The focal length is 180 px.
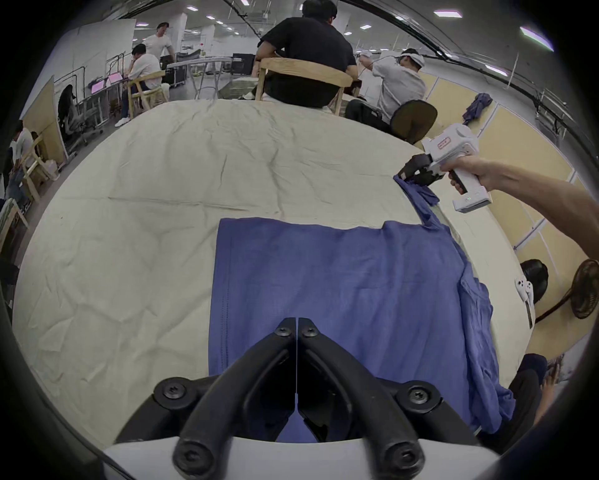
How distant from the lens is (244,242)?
0.19 meters

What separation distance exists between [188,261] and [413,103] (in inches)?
57.86

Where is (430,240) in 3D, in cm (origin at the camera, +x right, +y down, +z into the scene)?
(24.4, -0.1, 27.5)

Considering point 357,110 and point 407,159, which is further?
point 357,110

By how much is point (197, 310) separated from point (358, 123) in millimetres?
902

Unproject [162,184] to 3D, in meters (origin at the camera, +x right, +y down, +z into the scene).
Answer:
(-0.210, -0.087, 0.210)

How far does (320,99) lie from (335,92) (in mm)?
108

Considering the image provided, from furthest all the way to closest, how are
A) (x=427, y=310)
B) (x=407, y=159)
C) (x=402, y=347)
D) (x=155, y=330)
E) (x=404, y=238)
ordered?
1. (x=407, y=159)
2. (x=404, y=238)
3. (x=427, y=310)
4. (x=402, y=347)
5. (x=155, y=330)

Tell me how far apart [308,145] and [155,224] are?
347 millimetres

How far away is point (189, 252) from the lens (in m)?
0.17

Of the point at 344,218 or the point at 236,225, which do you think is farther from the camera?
the point at 344,218

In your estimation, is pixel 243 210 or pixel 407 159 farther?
pixel 407 159

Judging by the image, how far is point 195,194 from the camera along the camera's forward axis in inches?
8.42

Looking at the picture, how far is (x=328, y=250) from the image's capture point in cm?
20.9

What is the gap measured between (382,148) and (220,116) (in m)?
0.54

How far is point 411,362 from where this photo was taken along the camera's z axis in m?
0.15

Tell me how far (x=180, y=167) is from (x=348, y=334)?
34.2 cm

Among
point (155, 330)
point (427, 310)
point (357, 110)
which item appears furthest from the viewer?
point (357, 110)

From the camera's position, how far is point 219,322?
0.450ft

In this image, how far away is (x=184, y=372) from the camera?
4.02 inches

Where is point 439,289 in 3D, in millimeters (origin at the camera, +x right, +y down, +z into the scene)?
(218, 76, 216)

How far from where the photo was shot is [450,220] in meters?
0.36

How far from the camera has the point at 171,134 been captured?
302 millimetres
